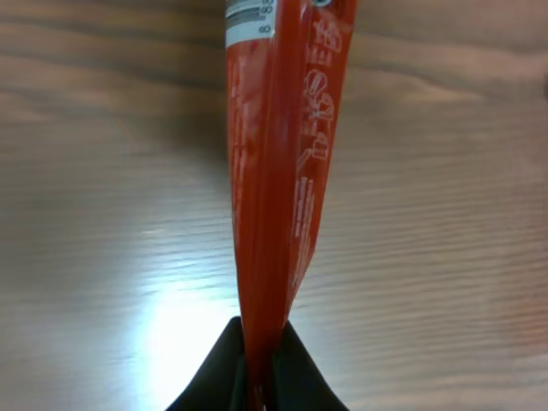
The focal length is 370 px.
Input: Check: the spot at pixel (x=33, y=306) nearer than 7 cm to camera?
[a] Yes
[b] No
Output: b
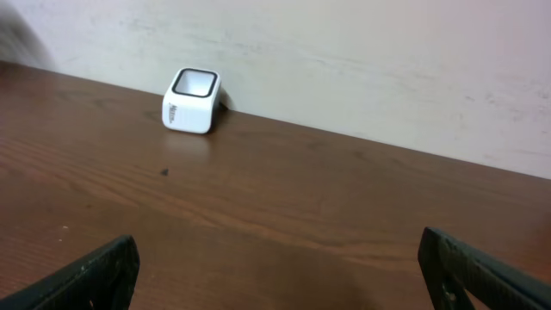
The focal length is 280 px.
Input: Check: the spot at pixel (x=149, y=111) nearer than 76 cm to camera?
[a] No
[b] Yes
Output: b
